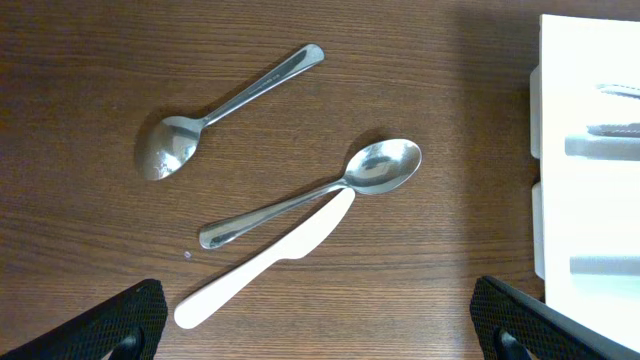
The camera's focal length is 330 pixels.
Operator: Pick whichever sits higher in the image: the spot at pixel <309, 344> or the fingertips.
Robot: the fingertips
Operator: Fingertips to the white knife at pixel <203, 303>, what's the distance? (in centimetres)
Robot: 19.9 cm
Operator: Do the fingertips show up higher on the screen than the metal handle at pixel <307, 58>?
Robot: no
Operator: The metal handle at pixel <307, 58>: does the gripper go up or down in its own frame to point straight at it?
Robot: up
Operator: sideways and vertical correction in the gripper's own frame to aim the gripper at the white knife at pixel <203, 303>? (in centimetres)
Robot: left 9.3 cm / down 13.0 cm
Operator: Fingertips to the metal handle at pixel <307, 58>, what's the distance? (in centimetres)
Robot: 23.9 cm
